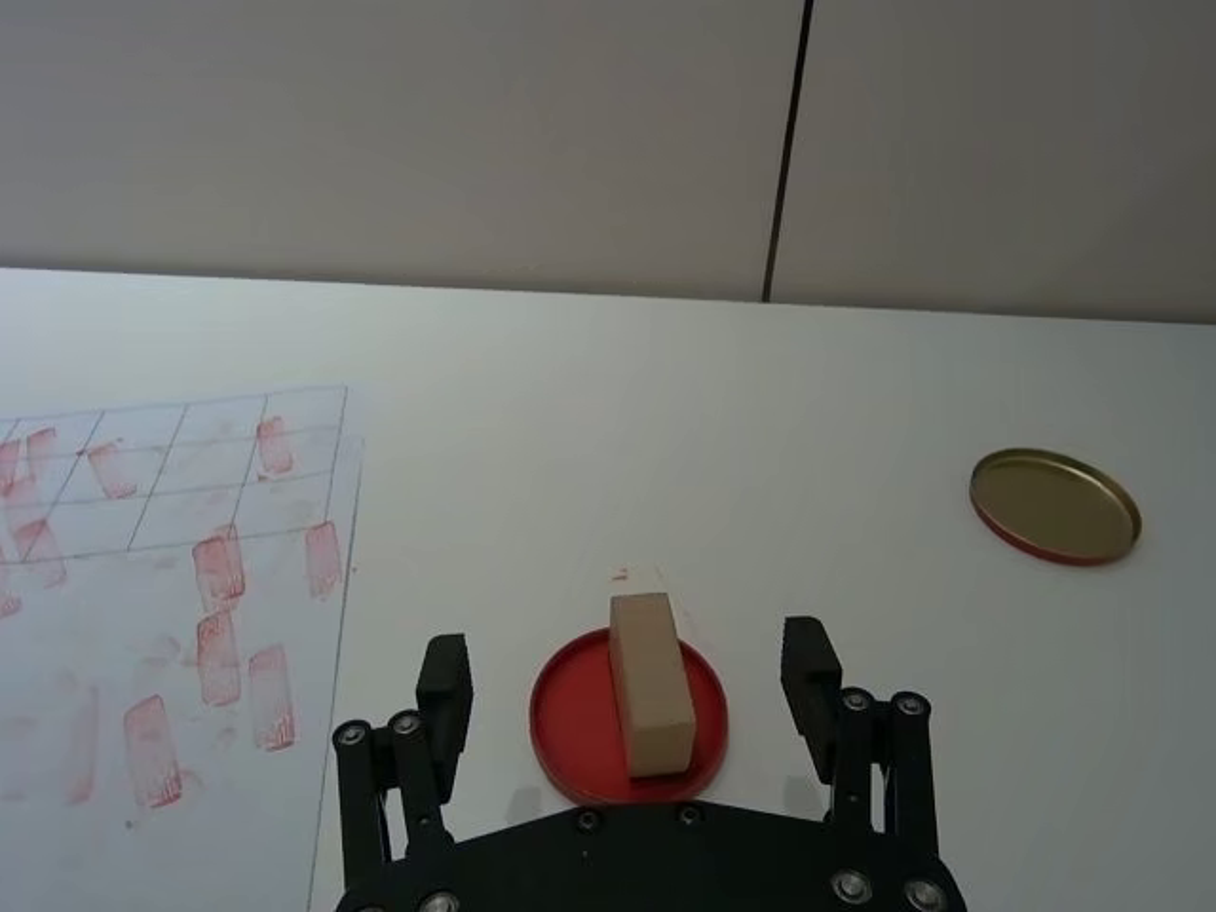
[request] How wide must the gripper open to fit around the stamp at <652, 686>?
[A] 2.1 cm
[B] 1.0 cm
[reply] A
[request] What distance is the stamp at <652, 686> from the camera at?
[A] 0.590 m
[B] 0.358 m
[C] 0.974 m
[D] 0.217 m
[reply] D
